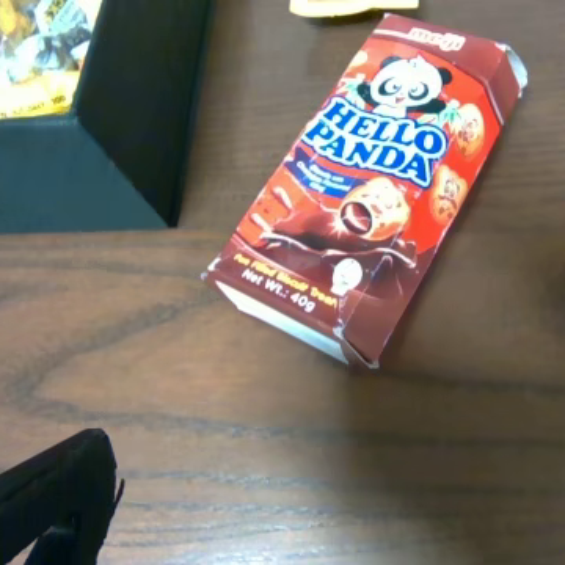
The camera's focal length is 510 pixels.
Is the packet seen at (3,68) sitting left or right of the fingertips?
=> left
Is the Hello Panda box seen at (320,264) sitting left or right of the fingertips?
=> left
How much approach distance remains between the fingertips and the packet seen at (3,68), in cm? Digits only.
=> 16.2
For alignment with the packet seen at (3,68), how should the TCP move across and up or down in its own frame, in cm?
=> left: 15.1 / up: 6.4
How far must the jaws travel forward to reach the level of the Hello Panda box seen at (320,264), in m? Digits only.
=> 0.092
